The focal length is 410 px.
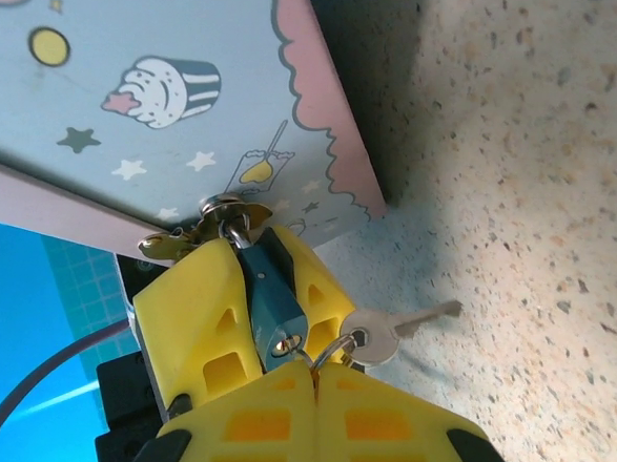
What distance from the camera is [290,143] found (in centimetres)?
10.2

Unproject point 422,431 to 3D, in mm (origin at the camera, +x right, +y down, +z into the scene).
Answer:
(17, 31, 63)

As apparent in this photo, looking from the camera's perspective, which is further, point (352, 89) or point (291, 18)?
point (352, 89)

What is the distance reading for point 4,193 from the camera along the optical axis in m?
0.074

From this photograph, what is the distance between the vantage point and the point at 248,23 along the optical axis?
6.7cm

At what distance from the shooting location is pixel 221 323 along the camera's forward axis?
0.316 ft

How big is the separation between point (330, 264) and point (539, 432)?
9.89 inches

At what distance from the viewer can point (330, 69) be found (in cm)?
8.6

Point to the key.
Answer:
(399,328)

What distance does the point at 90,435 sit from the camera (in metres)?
0.709

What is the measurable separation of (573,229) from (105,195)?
0.102 m

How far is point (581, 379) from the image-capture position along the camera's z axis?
10.2 centimetres

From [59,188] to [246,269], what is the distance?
4.3 cm

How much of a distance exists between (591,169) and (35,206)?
0.109m

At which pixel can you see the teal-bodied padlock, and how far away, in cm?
[273,307], 9.5 cm

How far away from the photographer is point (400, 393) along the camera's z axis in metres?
0.075

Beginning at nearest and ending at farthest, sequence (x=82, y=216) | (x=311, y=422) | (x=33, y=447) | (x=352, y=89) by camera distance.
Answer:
(x=311, y=422), (x=82, y=216), (x=352, y=89), (x=33, y=447)

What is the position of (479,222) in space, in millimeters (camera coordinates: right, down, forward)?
(51, -3, 122)
